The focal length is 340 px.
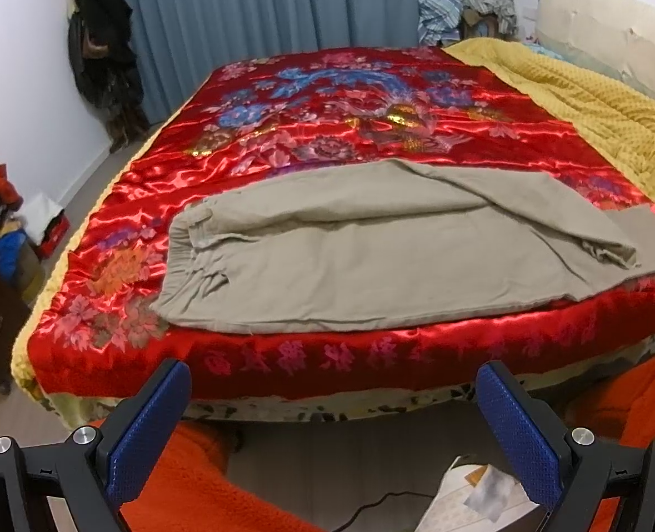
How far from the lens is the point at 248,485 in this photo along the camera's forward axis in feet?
2.185

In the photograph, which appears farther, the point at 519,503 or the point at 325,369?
the point at 325,369

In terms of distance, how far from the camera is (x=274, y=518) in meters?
0.229

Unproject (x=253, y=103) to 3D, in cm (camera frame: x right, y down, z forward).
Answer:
(-24.8, -53.7, 102.6)

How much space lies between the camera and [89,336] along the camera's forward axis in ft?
1.369

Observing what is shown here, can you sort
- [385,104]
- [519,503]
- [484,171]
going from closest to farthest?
1. [519,503]
2. [484,171]
3. [385,104]

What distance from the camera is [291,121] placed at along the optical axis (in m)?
0.812

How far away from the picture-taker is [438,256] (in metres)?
0.456

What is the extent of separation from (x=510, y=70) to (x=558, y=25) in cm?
51.3

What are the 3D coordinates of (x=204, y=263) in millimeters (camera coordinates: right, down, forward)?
(-177, -3, 473)

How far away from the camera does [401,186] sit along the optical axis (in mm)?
572

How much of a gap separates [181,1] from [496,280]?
275.1 cm

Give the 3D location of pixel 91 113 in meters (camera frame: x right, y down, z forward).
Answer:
(-1.821, -1.171, 1.979)

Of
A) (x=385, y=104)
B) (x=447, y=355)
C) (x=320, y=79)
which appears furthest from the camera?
(x=320, y=79)

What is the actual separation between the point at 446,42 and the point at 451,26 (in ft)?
0.466

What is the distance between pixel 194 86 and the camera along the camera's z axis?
232.7 centimetres

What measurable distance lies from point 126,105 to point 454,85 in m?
2.298

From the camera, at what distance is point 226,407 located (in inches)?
18.34

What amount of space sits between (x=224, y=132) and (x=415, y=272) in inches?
27.56

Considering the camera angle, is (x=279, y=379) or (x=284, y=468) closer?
(x=279, y=379)

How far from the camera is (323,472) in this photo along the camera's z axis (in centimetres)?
68.0

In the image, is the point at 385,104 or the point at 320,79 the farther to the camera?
the point at 320,79

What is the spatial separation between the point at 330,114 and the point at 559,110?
73.8 cm
